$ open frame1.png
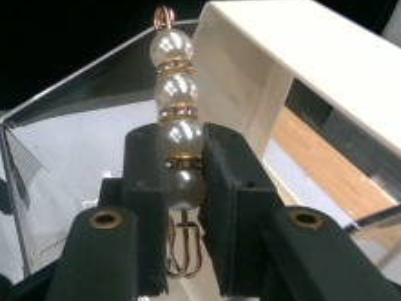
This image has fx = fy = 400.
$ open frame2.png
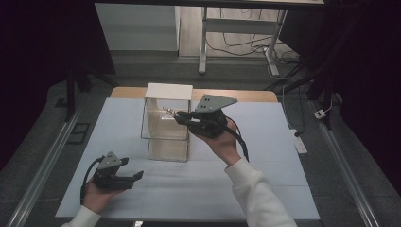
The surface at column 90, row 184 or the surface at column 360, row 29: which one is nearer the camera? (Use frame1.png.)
the surface at column 360, row 29

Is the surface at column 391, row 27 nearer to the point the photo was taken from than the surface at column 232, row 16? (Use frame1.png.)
no

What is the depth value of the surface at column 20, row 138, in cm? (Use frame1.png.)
18.2 cm

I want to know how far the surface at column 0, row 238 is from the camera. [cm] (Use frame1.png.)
34.7 cm

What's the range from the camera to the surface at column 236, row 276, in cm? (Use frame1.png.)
7.9 cm

